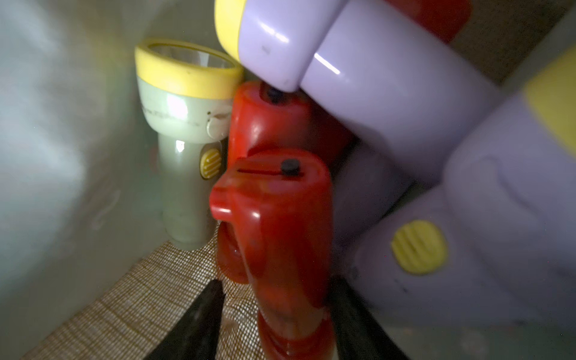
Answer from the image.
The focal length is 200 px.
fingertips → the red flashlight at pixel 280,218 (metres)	0.051
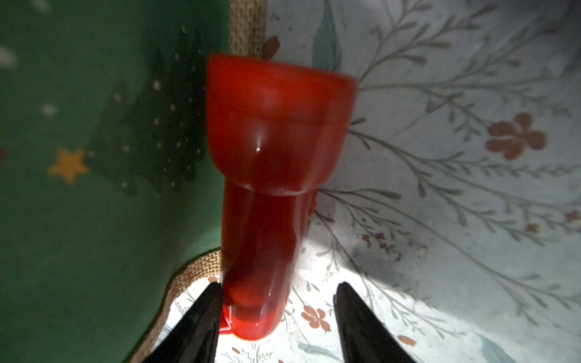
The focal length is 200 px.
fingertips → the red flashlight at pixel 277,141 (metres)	0.073
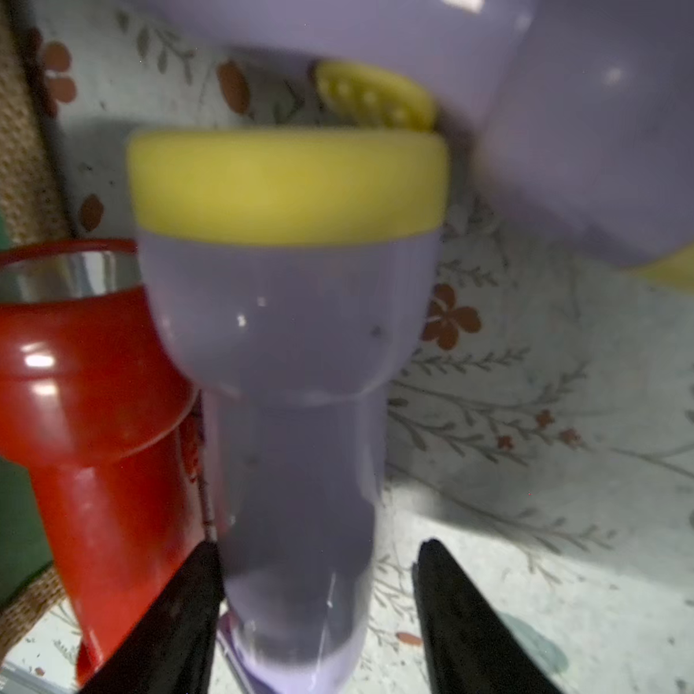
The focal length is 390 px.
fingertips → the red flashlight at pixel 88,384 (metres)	0.067
